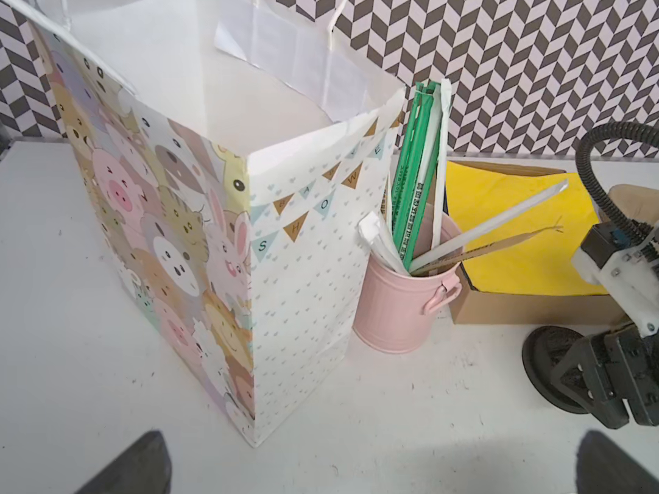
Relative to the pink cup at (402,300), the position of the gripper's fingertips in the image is lower.
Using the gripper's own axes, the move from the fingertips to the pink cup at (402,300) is 3.8 cm right, 13.6 cm down and 23.6 cm forward.
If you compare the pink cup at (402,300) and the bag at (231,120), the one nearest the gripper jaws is the pink cup.
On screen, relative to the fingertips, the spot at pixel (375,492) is lower.
